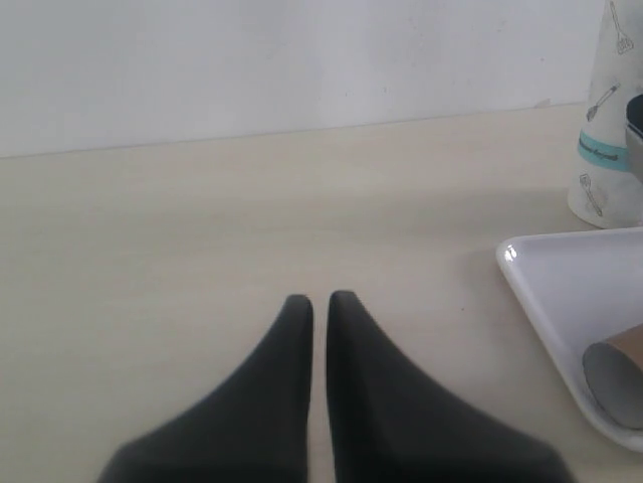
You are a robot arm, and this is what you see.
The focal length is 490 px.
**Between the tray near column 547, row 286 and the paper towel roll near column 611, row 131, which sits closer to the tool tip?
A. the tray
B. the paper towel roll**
A

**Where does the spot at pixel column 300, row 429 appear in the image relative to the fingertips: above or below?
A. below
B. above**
A

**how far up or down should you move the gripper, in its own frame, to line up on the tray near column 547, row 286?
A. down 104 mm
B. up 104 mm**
A

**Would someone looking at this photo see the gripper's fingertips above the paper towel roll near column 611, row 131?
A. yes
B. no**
B

